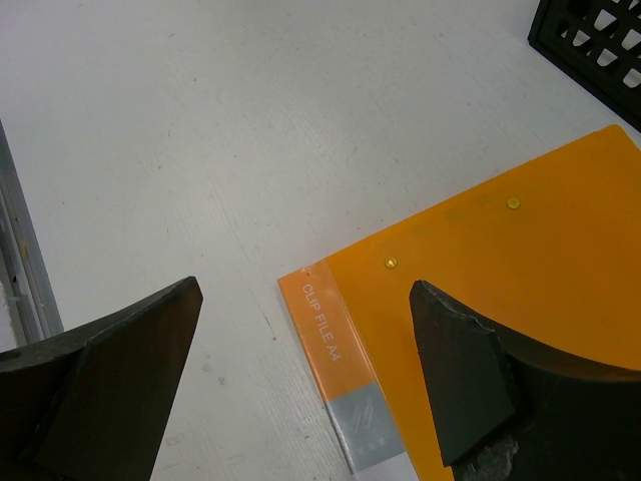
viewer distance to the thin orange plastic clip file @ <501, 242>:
25 centimeters
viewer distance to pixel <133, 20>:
40 centimeters
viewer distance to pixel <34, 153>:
38 centimeters
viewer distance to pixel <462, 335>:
10 centimeters
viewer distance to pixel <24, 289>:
34 centimeters
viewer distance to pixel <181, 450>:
27 centimeters
